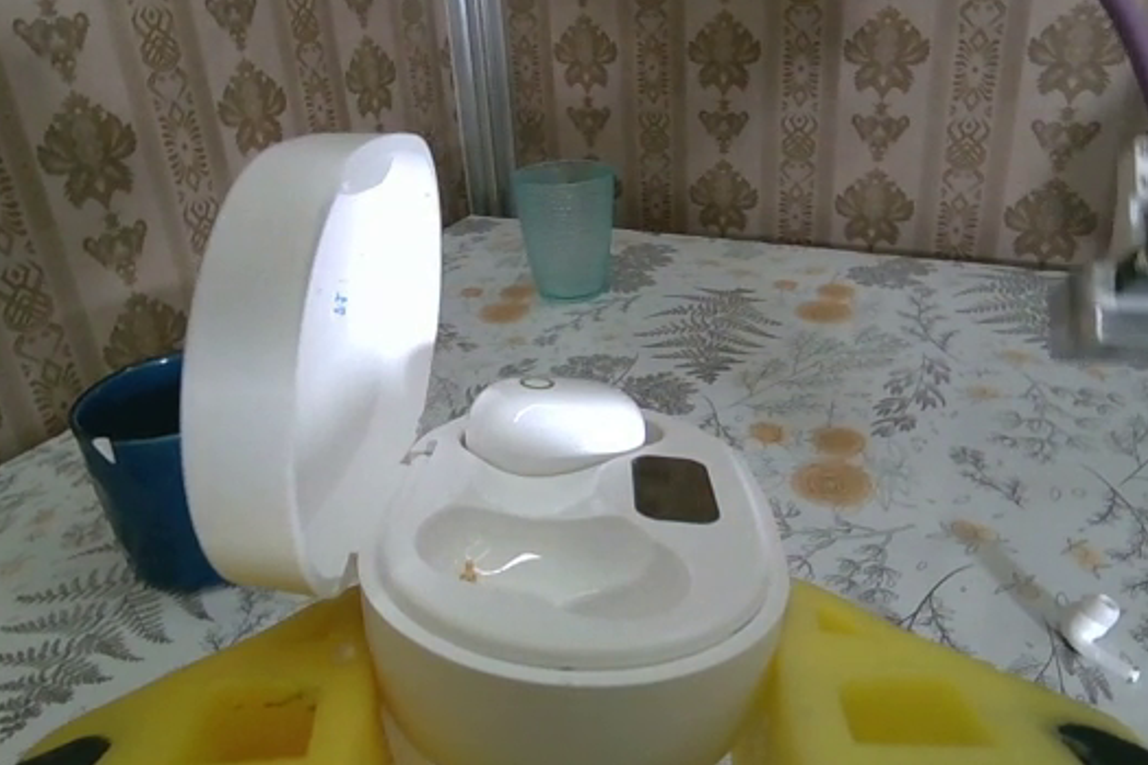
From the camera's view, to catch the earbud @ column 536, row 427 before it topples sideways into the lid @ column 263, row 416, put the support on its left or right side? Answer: left
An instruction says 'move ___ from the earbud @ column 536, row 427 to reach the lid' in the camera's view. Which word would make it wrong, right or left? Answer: right
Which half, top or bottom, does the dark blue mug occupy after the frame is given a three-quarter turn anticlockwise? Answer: top
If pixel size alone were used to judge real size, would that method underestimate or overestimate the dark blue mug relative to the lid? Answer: underestimate
